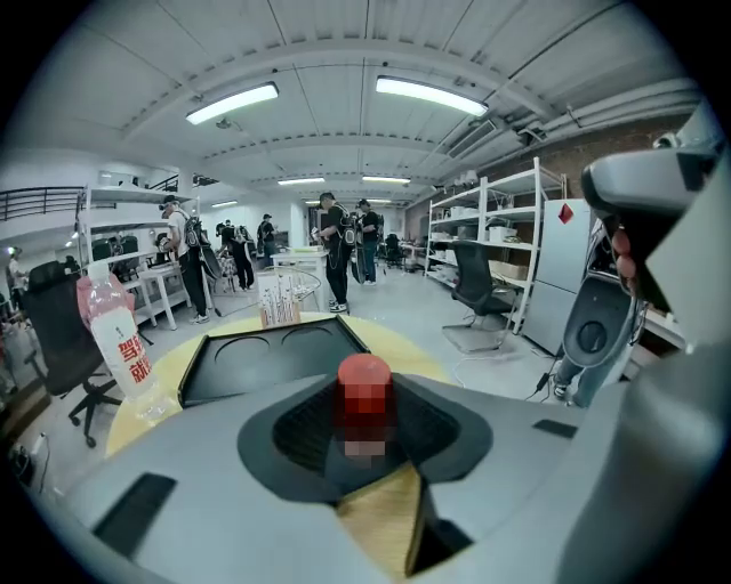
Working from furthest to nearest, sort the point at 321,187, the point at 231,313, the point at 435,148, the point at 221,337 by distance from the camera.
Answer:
1. the point at 321,187
2. the point at 435,148
3. the point at 231,313
4. the point at 221,337

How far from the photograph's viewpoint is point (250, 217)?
4.469 metres

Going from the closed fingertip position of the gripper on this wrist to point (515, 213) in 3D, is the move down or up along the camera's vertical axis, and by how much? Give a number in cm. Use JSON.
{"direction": "up", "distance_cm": 99.8}

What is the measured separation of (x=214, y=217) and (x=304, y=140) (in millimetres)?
4225

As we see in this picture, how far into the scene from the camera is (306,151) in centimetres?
286.7

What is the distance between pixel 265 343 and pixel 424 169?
16.176 ft

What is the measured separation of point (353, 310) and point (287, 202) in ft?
13.457

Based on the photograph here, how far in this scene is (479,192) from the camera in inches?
86.36

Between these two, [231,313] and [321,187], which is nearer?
[231,313]

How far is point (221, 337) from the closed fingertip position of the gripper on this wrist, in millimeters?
280

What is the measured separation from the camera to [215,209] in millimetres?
4222

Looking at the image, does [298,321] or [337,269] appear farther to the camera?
[337,269]

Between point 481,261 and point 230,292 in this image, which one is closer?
point 481,261

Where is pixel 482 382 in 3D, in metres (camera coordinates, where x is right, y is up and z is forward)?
(0.894, -0.699, 1.061)

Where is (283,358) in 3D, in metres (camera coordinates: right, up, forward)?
(-0.111, -0.094, 0.216)

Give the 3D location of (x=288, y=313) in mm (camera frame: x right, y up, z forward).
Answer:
(-200, -59, 429)

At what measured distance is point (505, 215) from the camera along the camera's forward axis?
1787 millimetres

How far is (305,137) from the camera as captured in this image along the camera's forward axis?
242.2 centimetres

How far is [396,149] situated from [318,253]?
265.0 cm

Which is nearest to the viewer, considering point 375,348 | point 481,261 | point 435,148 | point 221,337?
point 221,337

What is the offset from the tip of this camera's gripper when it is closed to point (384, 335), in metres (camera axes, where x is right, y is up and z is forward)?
(0.040, -0.055, 0.291)

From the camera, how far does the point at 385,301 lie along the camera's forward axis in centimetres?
270.5

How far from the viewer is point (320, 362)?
217mm

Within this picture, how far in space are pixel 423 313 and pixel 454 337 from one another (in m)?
0.691

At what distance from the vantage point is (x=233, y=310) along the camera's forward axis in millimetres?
2120

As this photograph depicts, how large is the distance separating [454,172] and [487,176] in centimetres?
131.5

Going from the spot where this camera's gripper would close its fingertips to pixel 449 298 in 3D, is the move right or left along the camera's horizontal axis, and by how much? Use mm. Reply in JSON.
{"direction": "right", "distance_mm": 1506}
